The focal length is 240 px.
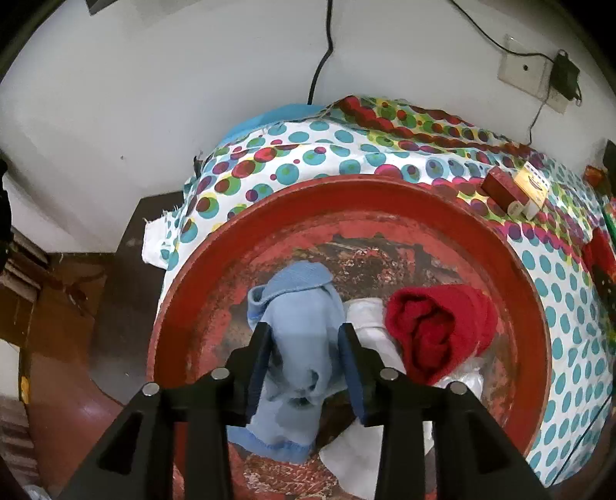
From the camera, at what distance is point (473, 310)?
111 millimetres

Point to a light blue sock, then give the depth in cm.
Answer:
(297, 304), 12.5 cm

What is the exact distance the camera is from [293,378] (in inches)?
3.95

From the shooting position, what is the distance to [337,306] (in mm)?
136

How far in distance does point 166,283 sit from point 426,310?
0.233 meters

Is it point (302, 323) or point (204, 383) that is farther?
point (302, 323)

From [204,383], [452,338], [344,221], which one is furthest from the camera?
[344,221]

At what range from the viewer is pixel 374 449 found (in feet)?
0.326

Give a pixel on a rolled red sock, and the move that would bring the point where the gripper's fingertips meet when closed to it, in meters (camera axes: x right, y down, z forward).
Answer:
[435,327], offset (0.070, -0.002, -0.022)

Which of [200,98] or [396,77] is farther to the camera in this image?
[200,98]

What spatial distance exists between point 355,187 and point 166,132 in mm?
388

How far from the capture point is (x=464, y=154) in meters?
0.237

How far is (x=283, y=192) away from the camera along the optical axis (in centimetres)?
19.4

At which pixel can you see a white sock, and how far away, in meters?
[370,323], 0.131 meters

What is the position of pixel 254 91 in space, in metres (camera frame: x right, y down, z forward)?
(-0.074, -0.262, 0.280)

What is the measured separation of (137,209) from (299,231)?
534mm

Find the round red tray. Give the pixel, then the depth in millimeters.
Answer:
(347, 189), 200 millimeters

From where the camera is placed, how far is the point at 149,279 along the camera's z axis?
1.300 ft

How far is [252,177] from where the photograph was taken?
0.235 metres

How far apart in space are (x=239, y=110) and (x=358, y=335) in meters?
0.369

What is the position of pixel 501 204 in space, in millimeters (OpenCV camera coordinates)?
(237, -74, 201)
